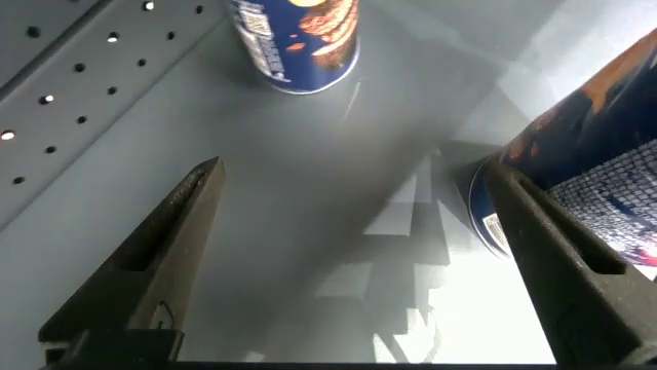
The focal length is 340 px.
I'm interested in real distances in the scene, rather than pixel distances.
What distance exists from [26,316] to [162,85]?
5.67 inches

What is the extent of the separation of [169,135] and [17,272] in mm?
109

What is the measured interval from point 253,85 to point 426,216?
0.124 meters

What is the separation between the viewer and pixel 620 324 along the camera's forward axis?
6.6 centimetres

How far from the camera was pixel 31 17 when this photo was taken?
143 millimetres

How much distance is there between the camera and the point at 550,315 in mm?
88

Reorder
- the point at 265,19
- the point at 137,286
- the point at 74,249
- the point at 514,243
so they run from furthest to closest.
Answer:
the point at 74,249, the point at 265,19, the point at 514,243, the point at 137,286

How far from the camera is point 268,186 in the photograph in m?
0.183

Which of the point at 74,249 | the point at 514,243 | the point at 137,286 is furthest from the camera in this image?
the point at 74,249

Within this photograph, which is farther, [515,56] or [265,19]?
[515,56]

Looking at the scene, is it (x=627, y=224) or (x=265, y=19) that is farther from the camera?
(x=265, y=19)

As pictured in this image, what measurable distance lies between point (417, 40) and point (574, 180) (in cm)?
13.4

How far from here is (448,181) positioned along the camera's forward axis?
175 millimetres

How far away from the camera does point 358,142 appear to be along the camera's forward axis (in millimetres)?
183

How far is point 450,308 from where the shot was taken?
0.523ft

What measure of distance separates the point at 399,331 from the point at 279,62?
14.5 centimetres

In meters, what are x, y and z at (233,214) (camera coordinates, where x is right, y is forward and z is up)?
(-0.051, 0.181, -0.013)

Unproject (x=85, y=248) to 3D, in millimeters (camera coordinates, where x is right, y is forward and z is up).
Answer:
(-132, 181, -32)

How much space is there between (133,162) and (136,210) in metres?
0.028

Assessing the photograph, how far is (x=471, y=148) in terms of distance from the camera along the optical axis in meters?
0.179

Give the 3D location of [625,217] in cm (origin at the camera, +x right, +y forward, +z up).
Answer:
(7.7, 8.5, -0.7)

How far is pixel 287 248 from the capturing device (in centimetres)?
17.4
